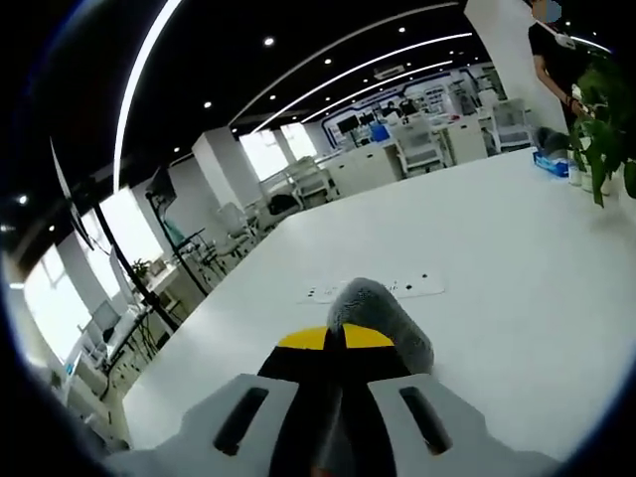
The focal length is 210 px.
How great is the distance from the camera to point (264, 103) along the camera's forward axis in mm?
4286

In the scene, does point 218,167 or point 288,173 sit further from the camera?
point 218,167

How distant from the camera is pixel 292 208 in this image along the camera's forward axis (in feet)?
8.542

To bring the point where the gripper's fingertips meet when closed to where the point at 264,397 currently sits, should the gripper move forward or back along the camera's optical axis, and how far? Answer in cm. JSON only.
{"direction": "back", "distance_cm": 7.5}

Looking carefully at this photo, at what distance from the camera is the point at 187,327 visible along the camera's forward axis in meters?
0.517

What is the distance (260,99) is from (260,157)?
5.536ft

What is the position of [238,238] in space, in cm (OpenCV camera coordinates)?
(-143.3, 9.2, 315.2)

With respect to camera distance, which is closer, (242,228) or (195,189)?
(242,228)

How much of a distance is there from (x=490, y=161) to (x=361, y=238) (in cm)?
57.4

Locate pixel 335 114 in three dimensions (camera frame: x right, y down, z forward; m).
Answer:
(0.188, -3.549, 5.696)

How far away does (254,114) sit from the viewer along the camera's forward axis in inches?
182.16

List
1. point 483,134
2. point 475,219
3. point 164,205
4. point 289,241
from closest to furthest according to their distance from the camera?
point 475,219, point 289,241, point 164,205, point 483,134

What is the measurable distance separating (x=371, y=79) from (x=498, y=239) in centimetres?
662.0

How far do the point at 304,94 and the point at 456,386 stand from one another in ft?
18.946

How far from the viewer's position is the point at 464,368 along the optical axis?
6.29 inches

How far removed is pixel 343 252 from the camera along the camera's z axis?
20.51 inches

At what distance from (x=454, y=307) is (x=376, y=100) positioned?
6.607m

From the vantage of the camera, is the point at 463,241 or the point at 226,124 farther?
the point at 226,124

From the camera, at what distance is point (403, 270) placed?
361 mm

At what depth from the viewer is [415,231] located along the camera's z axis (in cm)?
45.3

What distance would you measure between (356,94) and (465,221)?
6.433m

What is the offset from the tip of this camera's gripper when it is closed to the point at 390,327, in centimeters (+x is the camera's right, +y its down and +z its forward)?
(3.0, 1.0, 0.3)

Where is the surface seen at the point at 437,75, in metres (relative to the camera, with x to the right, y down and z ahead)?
(3.260, -4.725, 4.394)

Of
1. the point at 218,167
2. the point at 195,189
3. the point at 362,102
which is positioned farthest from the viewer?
the point at 362,102

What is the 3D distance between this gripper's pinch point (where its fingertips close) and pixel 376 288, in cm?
2.7

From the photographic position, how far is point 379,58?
3504 mm

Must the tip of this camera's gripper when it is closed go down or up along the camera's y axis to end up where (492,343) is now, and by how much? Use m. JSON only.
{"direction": "down", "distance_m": 0.073}
